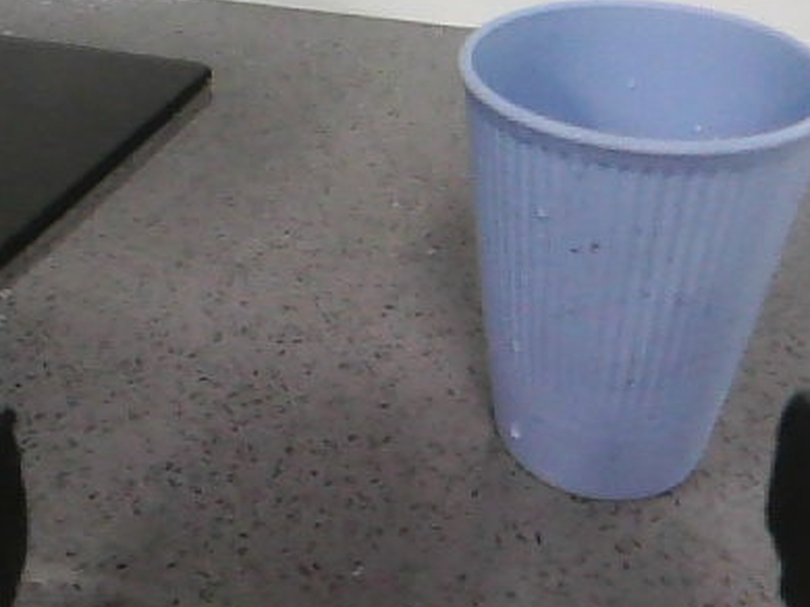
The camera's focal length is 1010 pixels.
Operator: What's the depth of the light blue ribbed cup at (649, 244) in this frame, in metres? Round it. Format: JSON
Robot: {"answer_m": 0.20}
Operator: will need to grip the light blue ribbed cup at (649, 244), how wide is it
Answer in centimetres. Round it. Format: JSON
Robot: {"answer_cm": 7}
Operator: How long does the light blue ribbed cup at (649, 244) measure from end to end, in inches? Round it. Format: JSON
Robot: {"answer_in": 5}
